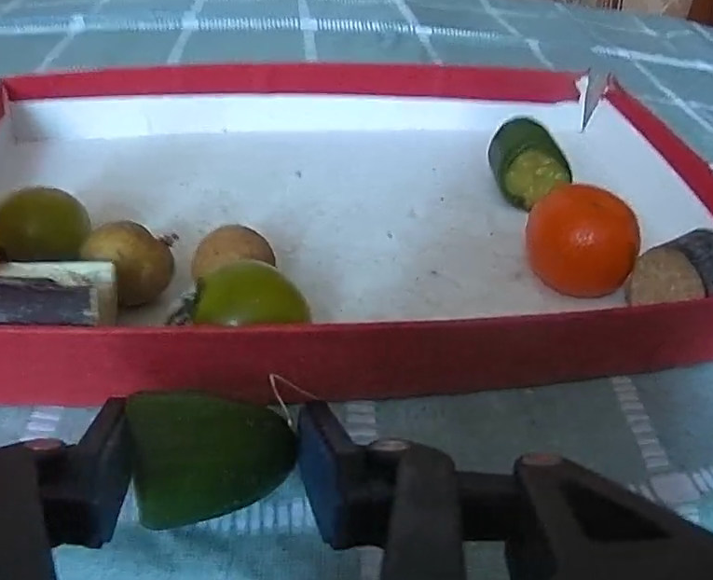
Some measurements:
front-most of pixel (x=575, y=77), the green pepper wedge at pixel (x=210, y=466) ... the green pepper wedge at pixel (x=210, y=466)
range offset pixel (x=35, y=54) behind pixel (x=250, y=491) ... 280 millimetres
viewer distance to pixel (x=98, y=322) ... 173 millimetres
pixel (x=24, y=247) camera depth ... 203 millimetres
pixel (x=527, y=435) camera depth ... 197 millimetres
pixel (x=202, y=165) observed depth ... 300 millimetres
